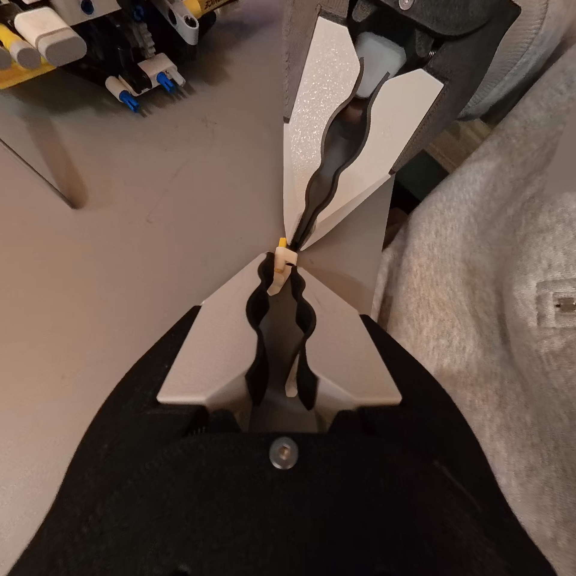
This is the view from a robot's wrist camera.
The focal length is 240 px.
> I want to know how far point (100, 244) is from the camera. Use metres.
0.115
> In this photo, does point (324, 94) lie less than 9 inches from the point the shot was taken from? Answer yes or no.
Yes.
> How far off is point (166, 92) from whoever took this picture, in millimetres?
144
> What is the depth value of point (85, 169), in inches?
4.6
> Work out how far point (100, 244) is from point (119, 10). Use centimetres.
10.6
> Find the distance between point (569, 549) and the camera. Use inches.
3.7
